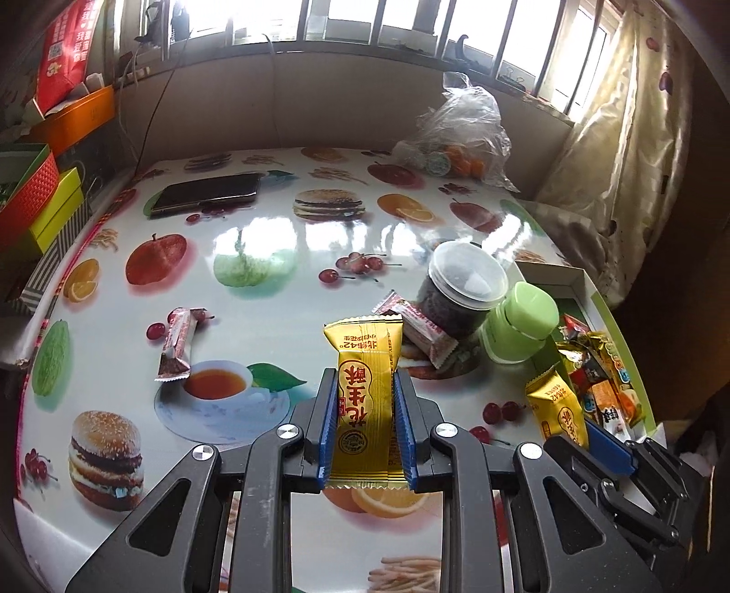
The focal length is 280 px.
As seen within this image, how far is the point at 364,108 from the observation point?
457mm

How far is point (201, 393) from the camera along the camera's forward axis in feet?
0.587

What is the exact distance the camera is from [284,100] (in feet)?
1.360

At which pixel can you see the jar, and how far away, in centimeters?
(460, 291), 20.0 centimeters

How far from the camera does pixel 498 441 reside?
7.41 inches

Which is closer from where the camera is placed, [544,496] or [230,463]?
[544,496]

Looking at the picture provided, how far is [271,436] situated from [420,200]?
1.280ft

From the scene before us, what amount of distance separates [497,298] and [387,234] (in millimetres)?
166

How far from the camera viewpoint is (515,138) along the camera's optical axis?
1.764 feet

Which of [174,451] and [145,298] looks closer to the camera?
[174,451]

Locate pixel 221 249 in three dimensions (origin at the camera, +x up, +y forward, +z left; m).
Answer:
(0.061, 0.272, 0.152)

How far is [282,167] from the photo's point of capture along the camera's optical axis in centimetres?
40.6

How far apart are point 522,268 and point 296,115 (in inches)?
18.88

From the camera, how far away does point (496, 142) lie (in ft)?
1.255

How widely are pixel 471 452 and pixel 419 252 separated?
26.8 centimetres

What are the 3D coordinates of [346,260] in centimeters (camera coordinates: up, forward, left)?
(4.7, 28.6, 1.7)

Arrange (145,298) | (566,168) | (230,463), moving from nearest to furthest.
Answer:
1. (230,463)
2. (145,298)
3. (566,168)

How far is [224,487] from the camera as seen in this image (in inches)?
2.42
